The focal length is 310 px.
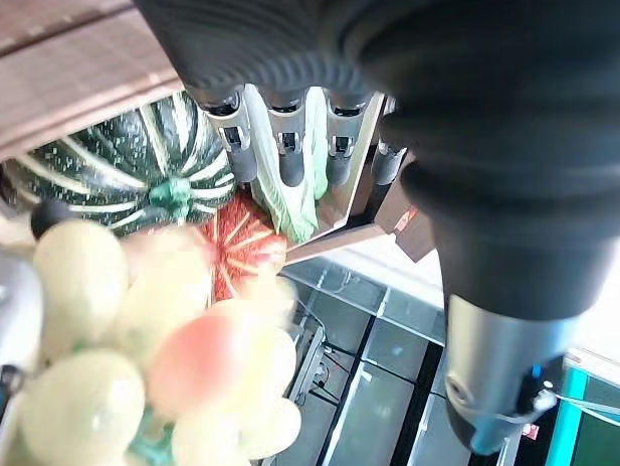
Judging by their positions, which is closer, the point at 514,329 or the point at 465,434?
the point at 514,329

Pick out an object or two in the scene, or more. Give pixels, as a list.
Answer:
- green striped squash (125, 165)
- grapes (117, 367)

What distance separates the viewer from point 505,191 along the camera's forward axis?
0.050 m

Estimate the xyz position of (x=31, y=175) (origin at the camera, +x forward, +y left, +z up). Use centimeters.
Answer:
(25.1, 21.6, 4.4)

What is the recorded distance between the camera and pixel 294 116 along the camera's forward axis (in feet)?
0.451

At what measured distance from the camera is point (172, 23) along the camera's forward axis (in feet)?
0.219

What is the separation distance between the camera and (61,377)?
0.092 meters

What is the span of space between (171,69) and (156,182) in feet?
0.409

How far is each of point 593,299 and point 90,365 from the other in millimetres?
127

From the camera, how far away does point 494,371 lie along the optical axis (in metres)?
0.071

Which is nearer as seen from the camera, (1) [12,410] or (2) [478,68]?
(2) [478,68]

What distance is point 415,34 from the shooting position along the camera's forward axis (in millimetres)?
45

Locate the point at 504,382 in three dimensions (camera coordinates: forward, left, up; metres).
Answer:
(0.071, -0.045, -0.035)

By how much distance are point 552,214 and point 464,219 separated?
12mm

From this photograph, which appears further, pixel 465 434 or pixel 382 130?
pixel 465 434

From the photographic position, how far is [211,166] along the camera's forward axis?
1.097ft

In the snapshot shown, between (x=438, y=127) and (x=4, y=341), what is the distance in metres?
0.117

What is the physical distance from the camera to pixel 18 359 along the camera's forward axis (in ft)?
0.290
